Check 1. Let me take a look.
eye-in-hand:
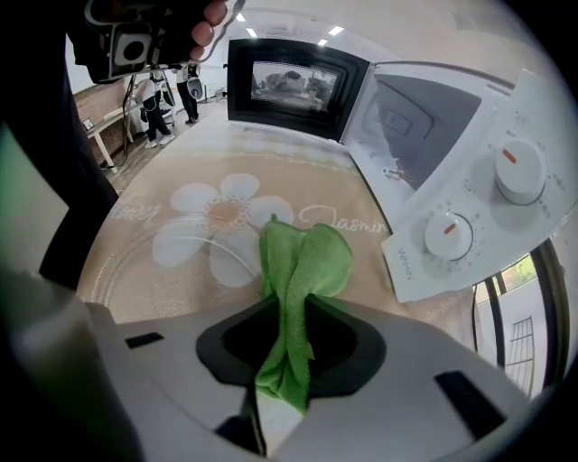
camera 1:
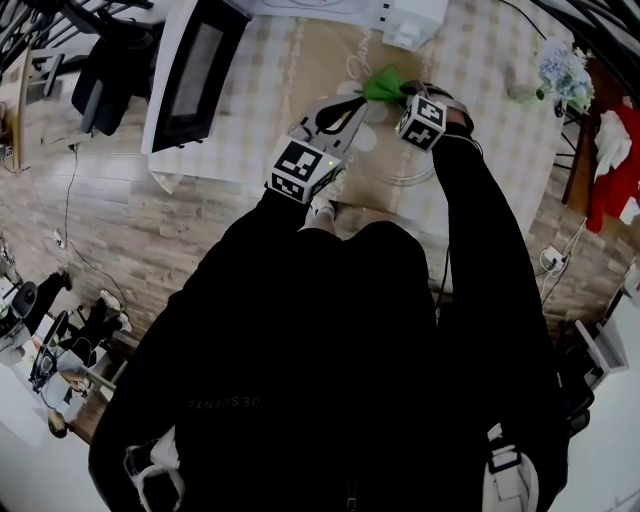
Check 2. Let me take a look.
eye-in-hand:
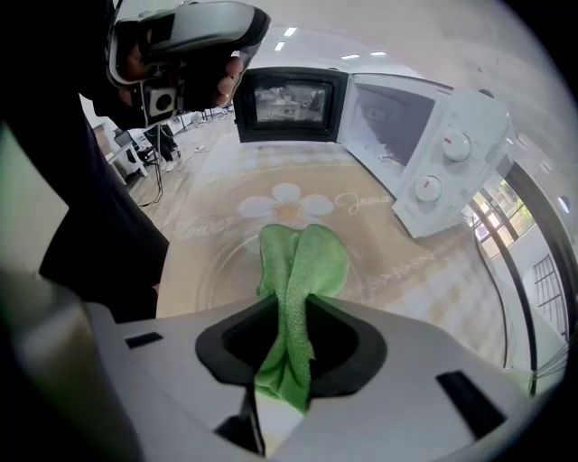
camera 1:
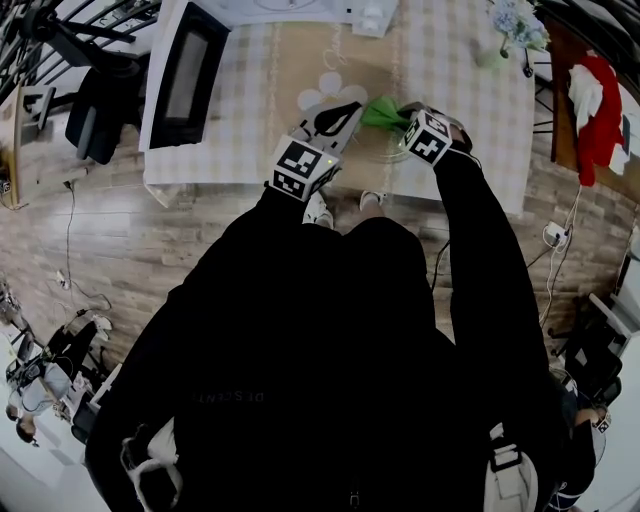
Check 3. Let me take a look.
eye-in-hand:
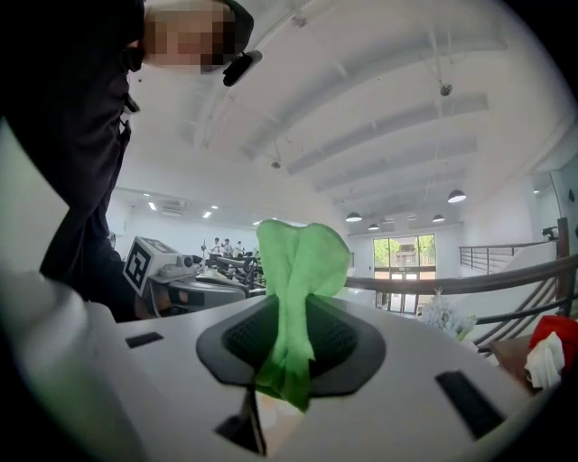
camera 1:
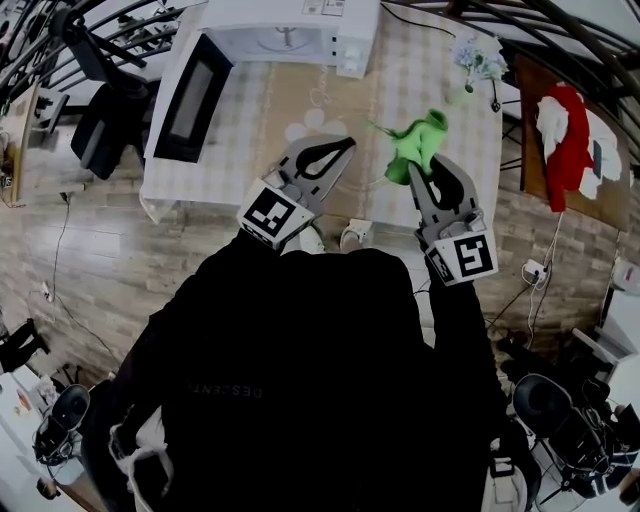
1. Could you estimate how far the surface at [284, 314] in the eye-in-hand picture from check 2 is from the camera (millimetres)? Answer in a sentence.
The camera sees the surface at [284, 314] in the eye-in-hand picture from check 2 at a depth of 98 mm.
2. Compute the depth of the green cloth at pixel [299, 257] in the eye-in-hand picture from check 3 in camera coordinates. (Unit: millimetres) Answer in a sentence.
The estimated depth of the green cloth at pixel [299, 257] in the eye-in-hand picture from check 3 from the camera is 114 mm.
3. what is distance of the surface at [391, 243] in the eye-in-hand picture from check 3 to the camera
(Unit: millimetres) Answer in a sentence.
The scene depth at the surface at [391, 243] in the eye-in-hand picture from check 3 is 5513 mm.
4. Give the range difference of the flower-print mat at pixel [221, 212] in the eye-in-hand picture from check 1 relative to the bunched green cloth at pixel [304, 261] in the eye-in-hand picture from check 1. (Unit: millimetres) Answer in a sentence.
The flower-print mat at pixel [221, 212] in the eye-in-hand picture from check 1 is farther from the camera than the bunched green cloth at pixel [304, 261] in the eye-in-hand picture from check 1 by 49 mm.
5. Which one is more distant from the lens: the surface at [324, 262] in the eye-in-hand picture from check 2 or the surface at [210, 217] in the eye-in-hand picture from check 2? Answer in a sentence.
Of the surface at [324, 262] in the eye-in-hand picture from check 2 and the surface at [210, 217] in the eye-in-hand picture from check 2, the one farther from the camera is the surface at [210, 217] in the eye-in-hand picture from check 2.
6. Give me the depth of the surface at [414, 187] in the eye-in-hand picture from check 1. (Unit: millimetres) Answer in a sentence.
Measured from the camera, the surface at [414, 187] in the eye-in-hand picture from check 1 is 255 mm away.
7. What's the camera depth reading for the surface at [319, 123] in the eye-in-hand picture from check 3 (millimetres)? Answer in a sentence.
The surface at [319, 123] in the eye-in-hand picture from check 3 sits 2294 mm from the camera.
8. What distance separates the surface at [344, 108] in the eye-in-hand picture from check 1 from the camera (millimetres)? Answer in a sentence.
The camera sees the surface at [344, 108] in the eye-in-hand picture from check 1 at a depth of 277 mm.
